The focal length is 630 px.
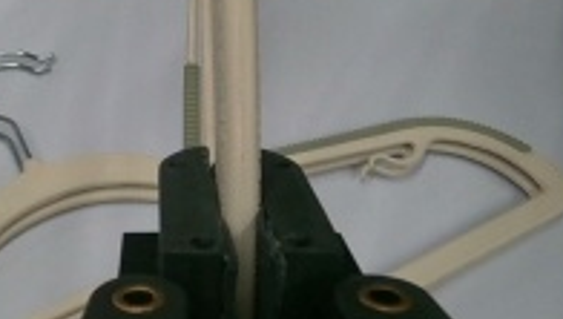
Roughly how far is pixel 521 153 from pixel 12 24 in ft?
0.90

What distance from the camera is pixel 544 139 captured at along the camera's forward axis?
0.34m

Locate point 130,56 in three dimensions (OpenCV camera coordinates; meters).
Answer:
(-0.082, -0.057, 0.332)

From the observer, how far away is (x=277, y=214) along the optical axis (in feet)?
0.29

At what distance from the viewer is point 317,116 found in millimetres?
325

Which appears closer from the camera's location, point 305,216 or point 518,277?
point 305,216

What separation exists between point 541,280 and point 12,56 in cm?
27.7

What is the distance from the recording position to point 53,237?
26.4 cm

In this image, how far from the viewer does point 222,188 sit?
90 millimetres

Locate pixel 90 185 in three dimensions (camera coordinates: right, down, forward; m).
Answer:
(-0.087, 0.012, 0.275)

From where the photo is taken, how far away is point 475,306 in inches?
10.93

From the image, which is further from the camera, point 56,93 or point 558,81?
point 558,81

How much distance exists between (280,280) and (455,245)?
0.735 ft

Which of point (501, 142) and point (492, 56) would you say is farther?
point (492, 56)

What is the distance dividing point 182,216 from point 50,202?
203 millimetres

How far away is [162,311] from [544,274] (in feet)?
0.84

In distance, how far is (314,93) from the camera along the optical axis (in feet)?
1.09

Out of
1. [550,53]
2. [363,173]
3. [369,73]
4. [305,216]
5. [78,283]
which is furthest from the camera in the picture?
[550,53]

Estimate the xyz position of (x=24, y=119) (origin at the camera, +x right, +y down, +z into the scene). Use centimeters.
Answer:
(-12.9, -2.1, 29.7)

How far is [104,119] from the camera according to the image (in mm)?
305

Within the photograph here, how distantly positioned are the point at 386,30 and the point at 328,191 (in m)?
0.12

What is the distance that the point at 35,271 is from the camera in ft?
0.83

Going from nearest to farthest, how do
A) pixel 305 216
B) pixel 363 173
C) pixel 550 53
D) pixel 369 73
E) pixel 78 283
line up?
pixel 305 216 < pixel 78 283 < pixel 363 173 < pixel 369 73 < pixel 550 53
